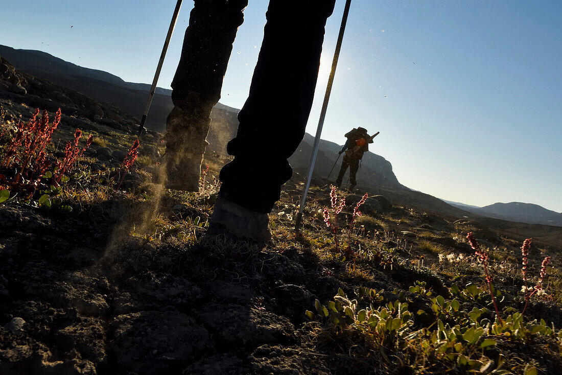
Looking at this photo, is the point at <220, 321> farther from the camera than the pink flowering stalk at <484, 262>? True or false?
False.
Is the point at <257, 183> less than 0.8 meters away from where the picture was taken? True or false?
True.
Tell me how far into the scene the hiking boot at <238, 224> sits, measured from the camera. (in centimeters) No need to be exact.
The distance between the lens and the hiking boot at <238, 224> is 64 centimeters.
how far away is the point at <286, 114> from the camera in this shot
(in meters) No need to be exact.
The depth of the point at <286, 114> is 0.61 meters.
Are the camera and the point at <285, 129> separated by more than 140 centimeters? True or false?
False.
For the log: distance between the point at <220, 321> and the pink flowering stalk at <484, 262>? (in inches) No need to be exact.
Taking depth into account, the point at <220, 321> and the pink flowering stalk at <484, 262> are 18 inches apart.
